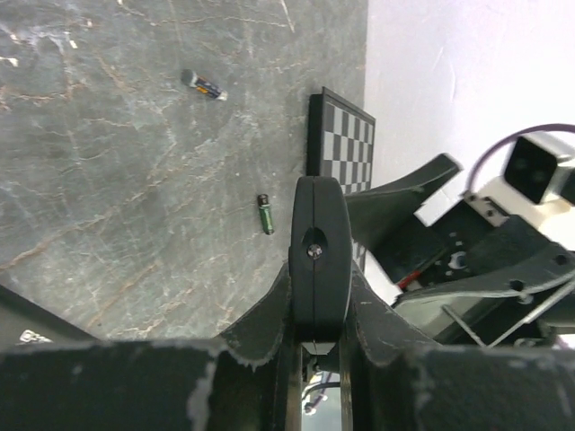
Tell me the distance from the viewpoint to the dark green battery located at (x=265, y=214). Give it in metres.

0.390 metres

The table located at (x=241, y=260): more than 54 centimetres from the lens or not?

No

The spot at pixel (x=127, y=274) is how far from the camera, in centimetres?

24.3 centimetres

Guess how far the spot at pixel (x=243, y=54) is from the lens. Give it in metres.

0.338 metres

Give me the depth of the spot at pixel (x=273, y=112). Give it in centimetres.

39.7 centimetres

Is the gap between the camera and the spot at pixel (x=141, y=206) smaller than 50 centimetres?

Yes

